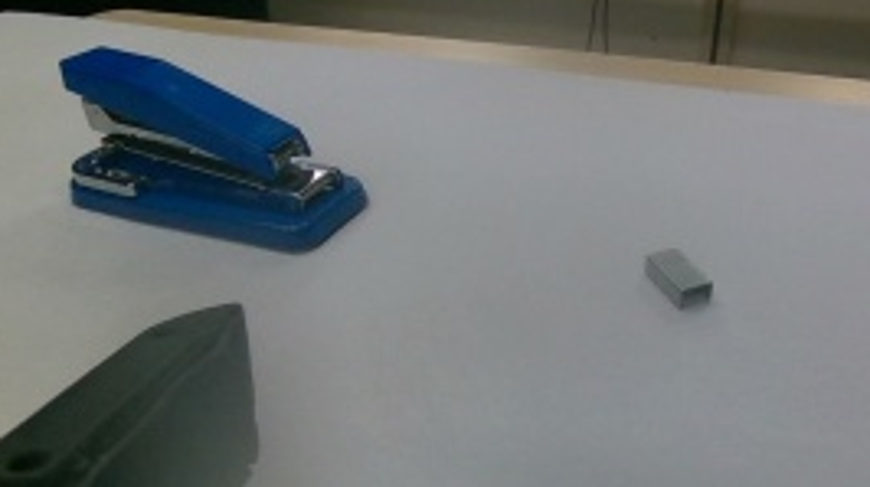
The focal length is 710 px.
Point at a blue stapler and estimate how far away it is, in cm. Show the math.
Location: (201, 168)
Edge pixels: (190, 228), (222, 91)
Apparent size = sqrt((222 - 190)**2 + (228 - 91)**2) = 141 px
Real size ~ 5.7 cm
Distance from the camera = focal length * real size / apparent size = 710 * 5.7 / 141 = 28.7 cm
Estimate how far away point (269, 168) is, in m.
0.276
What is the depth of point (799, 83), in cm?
46.4
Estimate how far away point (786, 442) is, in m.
0.191
